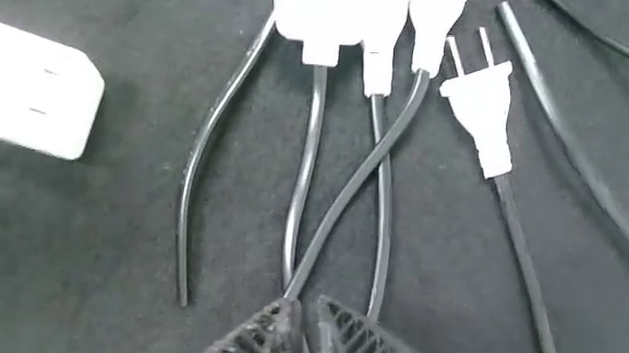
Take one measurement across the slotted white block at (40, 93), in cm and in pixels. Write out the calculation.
Physical size ≈ 3.1 cm
Edges: (24, 146), (56, 43)
Size in pixels = √((56 − 24)² + (146 − 43)²) = 108 px
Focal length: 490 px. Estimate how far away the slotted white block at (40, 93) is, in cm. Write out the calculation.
Depth = focal length × physical size / size in pixels = 490 × 3.1 / 108 = 14.1 cm
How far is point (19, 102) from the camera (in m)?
0.14
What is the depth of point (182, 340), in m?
0.17
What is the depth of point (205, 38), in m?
0.17
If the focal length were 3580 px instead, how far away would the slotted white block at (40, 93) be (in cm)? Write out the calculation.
Depth = focal length × physical size / size in pixels = 3580 × 3.1 / 108 = 102.8 cm
